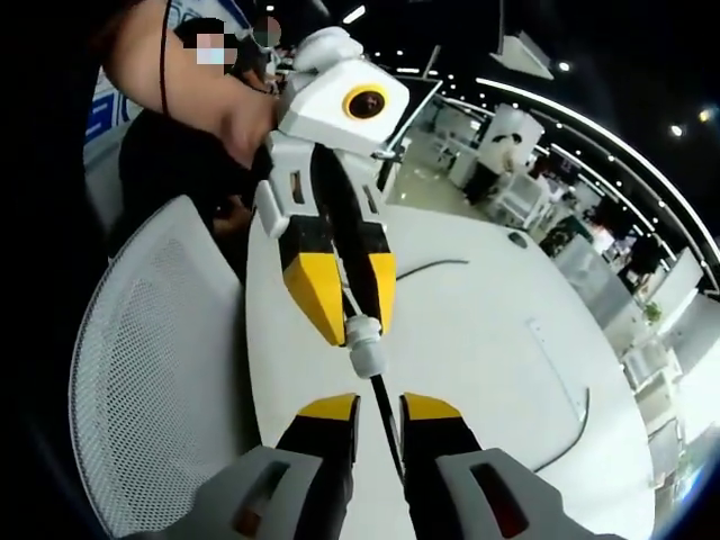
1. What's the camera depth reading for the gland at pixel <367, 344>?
11.8 centimeters
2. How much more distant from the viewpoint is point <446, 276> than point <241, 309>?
18.6 centimeters
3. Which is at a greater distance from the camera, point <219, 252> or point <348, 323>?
Point <219, 252>
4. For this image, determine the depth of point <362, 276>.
14.1 centimeters
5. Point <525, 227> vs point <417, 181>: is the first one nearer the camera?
Yes
